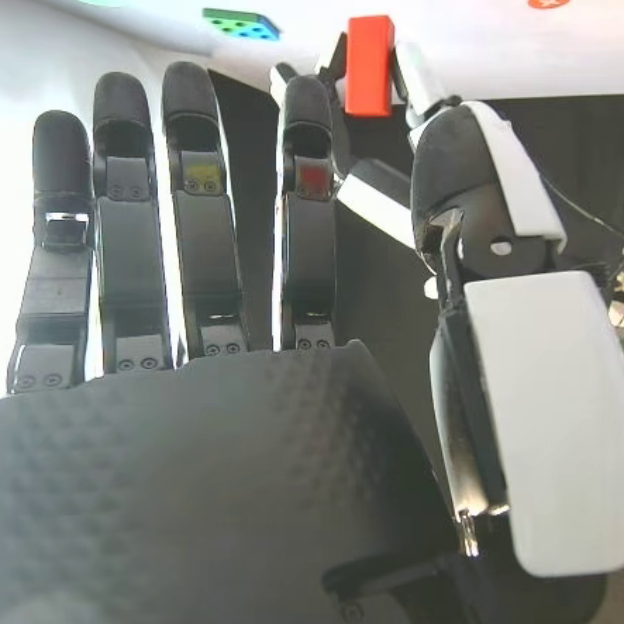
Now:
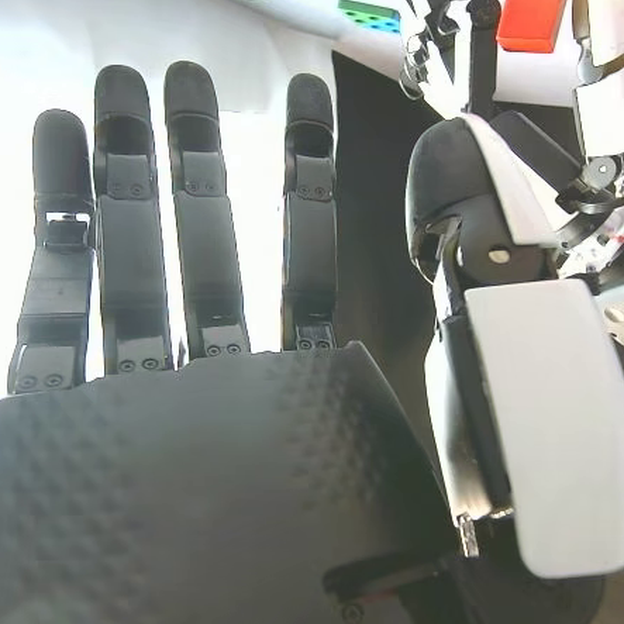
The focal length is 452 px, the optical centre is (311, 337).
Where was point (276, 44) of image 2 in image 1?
[148, 62]
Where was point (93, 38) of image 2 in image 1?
out of view
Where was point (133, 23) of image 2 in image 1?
out of view
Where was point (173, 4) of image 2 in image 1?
[32, 28]
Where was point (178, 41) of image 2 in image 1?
[42, 64]
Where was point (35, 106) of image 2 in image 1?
out of view
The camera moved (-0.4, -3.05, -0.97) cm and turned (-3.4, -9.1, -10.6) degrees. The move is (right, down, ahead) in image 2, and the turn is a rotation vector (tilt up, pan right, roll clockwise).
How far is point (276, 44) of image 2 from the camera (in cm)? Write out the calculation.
Same point in image 1: (148, 62)
Lens distortion: too large to triangulate
Depth by eye ≈ 55.9 cm
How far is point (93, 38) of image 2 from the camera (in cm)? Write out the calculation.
Same point in image 1: out of view, so can't triangulate
Depth by eye ≈ 40.3 cm
